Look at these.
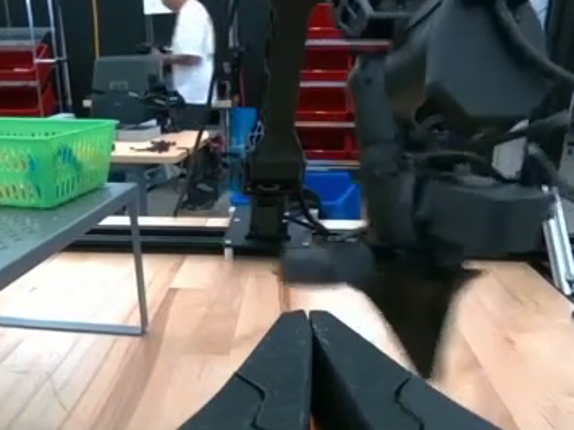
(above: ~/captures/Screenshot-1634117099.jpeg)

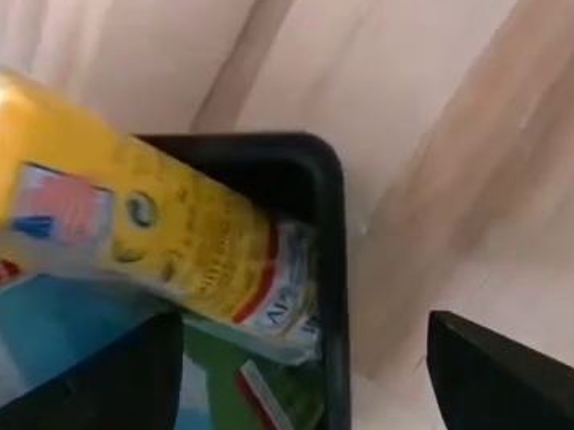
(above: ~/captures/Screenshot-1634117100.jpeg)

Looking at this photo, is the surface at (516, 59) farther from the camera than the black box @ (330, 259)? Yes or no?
yes
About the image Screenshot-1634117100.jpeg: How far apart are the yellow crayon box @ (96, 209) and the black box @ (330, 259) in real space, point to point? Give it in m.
0.039
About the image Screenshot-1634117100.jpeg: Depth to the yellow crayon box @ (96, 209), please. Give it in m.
0.071
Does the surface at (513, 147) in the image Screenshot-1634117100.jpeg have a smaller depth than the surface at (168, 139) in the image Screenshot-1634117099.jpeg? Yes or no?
yes
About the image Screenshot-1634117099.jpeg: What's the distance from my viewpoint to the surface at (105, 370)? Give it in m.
0.455
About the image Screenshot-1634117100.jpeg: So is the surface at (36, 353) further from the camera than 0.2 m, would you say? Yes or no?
no
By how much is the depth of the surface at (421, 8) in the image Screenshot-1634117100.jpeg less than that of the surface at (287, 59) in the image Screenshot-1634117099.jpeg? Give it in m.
0.485
